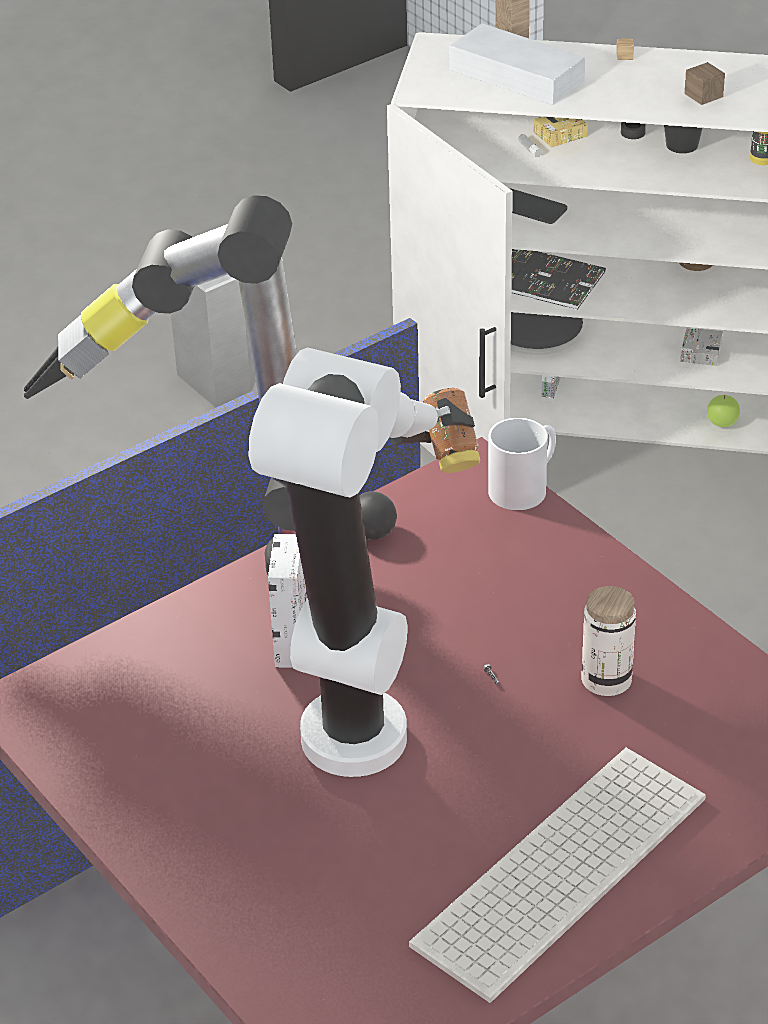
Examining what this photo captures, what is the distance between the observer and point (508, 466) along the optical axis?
3.352 m

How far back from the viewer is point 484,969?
2.721m

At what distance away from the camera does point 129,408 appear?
4737 mm

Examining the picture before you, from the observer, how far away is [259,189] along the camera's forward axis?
17.660ft

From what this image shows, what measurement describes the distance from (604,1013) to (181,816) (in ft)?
3.007

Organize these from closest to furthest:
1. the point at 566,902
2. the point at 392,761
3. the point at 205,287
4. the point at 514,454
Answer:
the point at 566,902
the point at 392,761
the point at 514,454
the point at 205,287

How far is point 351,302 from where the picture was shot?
5.013 meters

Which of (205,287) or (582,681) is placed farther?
(205,287)

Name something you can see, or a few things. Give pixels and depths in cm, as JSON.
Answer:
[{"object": "mug", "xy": [519, 462], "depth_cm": 334.3}, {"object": "jar", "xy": [608, 641], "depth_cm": 302.1}]

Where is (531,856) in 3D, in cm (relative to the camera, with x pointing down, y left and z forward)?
(43.6, -18.7, 285.6)

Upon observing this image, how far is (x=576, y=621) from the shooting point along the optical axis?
3.211 metres

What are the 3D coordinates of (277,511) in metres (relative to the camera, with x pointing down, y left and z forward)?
(-0.001, 0.151, 3.194)

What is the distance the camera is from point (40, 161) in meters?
5.507

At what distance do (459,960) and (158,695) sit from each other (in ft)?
2.065

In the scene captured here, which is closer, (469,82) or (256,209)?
(256,209)

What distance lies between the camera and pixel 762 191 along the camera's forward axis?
4206 mm

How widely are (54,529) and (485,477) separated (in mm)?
662

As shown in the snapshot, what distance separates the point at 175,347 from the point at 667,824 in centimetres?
217.0
